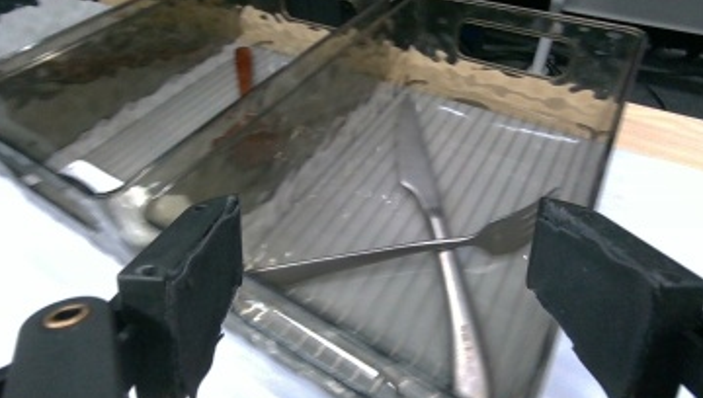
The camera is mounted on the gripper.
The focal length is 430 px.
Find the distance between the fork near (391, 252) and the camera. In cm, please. 23.9 cm
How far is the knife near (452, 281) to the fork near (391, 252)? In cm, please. 3.6 cm
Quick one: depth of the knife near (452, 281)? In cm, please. 22.5 cm
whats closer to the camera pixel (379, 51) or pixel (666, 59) pixel (379, 51)
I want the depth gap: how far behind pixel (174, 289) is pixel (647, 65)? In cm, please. 149.1 cm
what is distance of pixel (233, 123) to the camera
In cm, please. 21.7 cm
